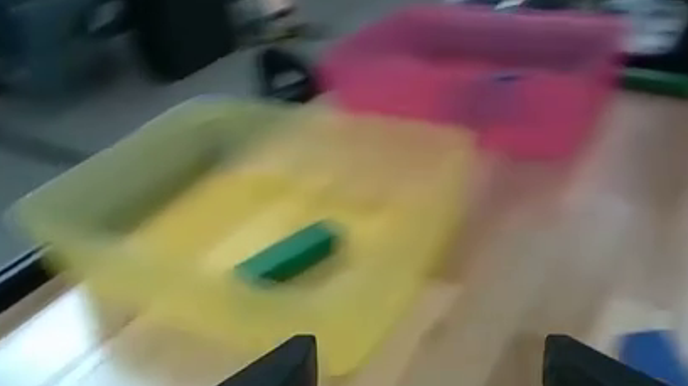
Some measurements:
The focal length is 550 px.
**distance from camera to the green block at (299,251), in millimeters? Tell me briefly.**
The distance from the camera to the green block at (299,251) is 367 mm.

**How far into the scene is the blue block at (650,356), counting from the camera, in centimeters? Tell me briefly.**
From the lens, the blue block at (650,356) is about 27.2 cm away.

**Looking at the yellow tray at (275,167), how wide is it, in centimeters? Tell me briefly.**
To fit around the yellow tray at (275,167), the fingers should spread 27.6 cm.

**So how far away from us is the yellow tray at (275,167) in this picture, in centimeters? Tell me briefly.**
The yellow tray at (275,167) lies at roughly 46.7 cm from the camera.

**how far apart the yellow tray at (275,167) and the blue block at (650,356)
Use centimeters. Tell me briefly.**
From the yellow tray at (275,167) to the blue block at (650,356) it is 32.5 cm.

